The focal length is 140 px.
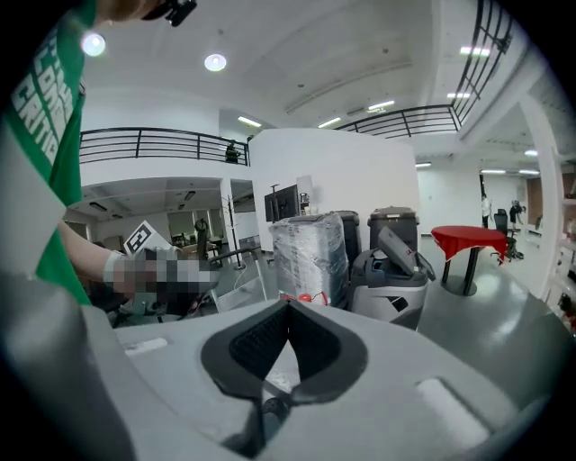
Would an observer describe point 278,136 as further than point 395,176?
Yes

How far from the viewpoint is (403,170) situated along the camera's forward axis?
1655 mm

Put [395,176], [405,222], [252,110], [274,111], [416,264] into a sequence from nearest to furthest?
[416,264], [405,222], [395,176], [252,110], [274,111]

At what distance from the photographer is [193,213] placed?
660.8 cm

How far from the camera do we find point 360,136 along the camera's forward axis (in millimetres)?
1948

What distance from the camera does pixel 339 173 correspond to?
7.691ft

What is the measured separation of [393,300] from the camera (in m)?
0.706

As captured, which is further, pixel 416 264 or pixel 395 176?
pixel 395 176

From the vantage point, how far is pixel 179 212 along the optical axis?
19.852 ft

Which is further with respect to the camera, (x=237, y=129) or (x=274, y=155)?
(x=237, y=129)

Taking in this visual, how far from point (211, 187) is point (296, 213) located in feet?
10.469

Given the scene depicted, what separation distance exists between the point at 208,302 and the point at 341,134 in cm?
350.4

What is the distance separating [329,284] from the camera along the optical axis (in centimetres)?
111.3

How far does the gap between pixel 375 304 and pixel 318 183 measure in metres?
2.411

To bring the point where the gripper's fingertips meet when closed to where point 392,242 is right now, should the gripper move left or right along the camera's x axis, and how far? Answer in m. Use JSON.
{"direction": "right", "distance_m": 0.712}

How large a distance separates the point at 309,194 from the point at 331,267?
5.477 ft

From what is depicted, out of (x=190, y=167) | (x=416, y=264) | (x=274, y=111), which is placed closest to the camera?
(x=416, y=264)

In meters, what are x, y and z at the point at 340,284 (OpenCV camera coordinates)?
(0.480, 0.465, 1.209)

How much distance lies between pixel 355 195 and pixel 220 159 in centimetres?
362.6

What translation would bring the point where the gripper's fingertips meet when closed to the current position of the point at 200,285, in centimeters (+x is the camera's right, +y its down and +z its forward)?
(-12.8, 2.4, 7.2)

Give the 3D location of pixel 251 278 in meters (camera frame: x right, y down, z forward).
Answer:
(-0.740, 0.851, 2.539)

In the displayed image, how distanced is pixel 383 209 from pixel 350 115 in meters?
6.320

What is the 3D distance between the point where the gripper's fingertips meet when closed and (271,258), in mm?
3570

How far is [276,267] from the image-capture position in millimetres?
1423

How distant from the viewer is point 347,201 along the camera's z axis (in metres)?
2.363

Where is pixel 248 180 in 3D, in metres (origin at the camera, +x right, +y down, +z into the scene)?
(-1.238, -1.646, 3.898)

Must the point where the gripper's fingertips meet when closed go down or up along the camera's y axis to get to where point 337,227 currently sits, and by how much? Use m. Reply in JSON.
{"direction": "up", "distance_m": 0.120}
